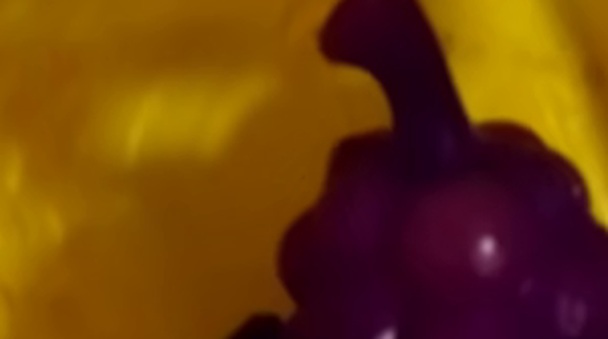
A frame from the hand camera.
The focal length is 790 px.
Taking depth into account, what's the distance between the spot at pixel (532,333) and the spot at pixel (245,122) in millimeters?
=> 120 millimeters.
How much deeper does the spot at pixel (174,229) sit in the image than the spot at pixel (532,333) in millimeters?
=> 104 millimeters.
In three-dimensional space, how far apart are the spot at pixel (243,172) and the spot at pixel (174,229) in millimeters?
=> 24 millimeters.
Estimate how far from the lens the spot at pixel (245,122) is. I need it in millimeters.
=> 206 millimeters.
Tell me how far into the scene the spot at pixel (184,202) sits, measured from the camera. I need it in millimeters.
=> 205 millimeters.
Find the depth of the spot at pixel (243,172). I need it in millimeters.
=> 206 millimeters.
What is the depth value of the spot at pixel (227,5) in millimeters?
=> 198 millimeters.
